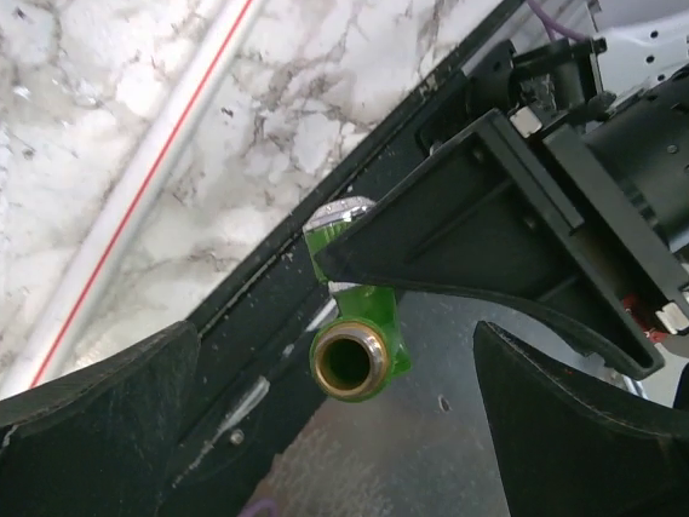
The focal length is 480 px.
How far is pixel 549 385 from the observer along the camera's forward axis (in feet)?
0.294

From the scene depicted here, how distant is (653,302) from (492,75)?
0.396 meters

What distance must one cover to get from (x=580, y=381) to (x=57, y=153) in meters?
0.330

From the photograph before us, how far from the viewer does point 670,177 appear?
0.159m

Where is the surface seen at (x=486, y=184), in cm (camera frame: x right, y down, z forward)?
(5.1, -2.6, 16.9)

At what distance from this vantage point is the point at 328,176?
42.9 centimetres

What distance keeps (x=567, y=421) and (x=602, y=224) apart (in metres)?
0.099

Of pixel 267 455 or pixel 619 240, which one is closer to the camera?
pixel 619 240

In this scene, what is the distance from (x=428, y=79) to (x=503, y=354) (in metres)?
0.438

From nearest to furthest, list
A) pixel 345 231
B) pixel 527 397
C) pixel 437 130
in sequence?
pixel 527 397 < pixel 345 231 < pixel 437 130

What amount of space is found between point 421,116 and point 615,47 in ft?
0.591

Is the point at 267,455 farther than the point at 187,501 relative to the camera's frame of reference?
Yes

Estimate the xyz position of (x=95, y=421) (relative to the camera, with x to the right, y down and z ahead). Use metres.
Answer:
(-0.048, 0.031, 0.091)

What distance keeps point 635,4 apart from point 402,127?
0.438 metres

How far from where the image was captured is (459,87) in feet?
1.687

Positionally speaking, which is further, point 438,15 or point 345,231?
point 438,15

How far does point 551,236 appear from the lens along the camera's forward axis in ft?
0.511

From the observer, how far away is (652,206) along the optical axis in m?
0.160

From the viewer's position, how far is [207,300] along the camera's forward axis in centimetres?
36.8

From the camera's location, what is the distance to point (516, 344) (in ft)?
0.380

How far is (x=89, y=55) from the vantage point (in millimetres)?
317

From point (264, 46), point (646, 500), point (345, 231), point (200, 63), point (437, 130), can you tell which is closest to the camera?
point (646, 500)

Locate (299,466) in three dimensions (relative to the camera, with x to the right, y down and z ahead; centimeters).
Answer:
(-4.0, 18.5, 41.6)
